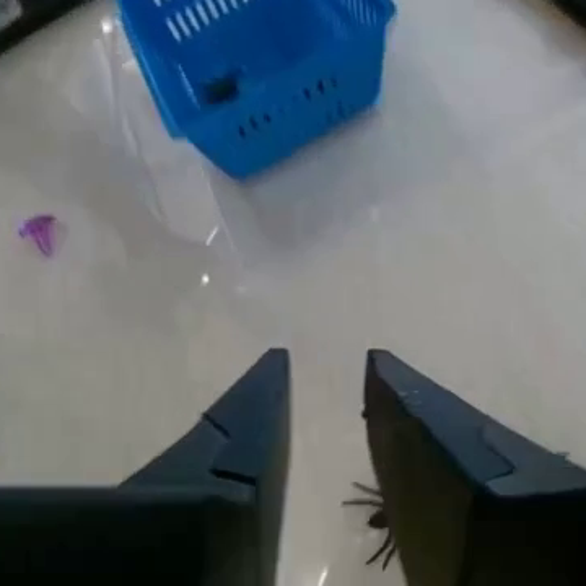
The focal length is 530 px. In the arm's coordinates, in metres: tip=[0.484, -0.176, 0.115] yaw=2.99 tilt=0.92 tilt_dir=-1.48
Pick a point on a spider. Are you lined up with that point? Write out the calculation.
Spider: at (350, 503)
Where the gripper would land if lowered straight down: (407, 478)
Offset right in the image ≈ -0.022 m
Offset up in the image ≈ -0.007 m
Image right, in the arm's axes = (cos(yaw), sin(yaw)) = (cos(2.99), sin(2.99)) = (-0.989, 0.151)
Image up, in the arm's axes = (-sin(yaw), cos(yaw)) = (-0.151, -0.989)
Move = offset right × image right + offset up × image up = -0.022 × (-0.989, 0.151) + (-0.007) × (-0.151, -0.989) = (0.023, 0.004) m
Target = tip + move = (0.484, -0.176) + (0.023, 0.004) = (0.507, -0.172) m
Distance to move = √(0.023² + 0.004²) = 0.023 m
Lined up (within 0.02 m)? 0.023 ≥ 0.02, so no
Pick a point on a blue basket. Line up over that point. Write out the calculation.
Blue basket: at (279, 46)
Where the gripper would land if lowered straight down: (407, 478)
Offset right in the image ≈ -0.047 m
Offset up in the image ≈ 0.246 m
Image right, in the arm's axes = (cos(yaw), sin(yaw)) = (cos(2.99), sin(2.99)) = (-0.989, 0.151)
Image up, in the arm's axes = (-sin(yaw), cos(yaw)) = (-0.151, -0.989)
Move = offset right × image right + offset up × image up = -0.047 × (-0.989, 0.151) + 0.246 × (-0.151, -0.989) = (0.009, -0.250) m
Target = tip + move = (0.484, -0.176) + (0.009, -0.250) = (0.493, -0.426) m
Distance to move = √(0.009² + (-0.250)²) = 0.250 m
Lined up before moving (within 0.02 m)? 0.250 ≥ 0.02, so no
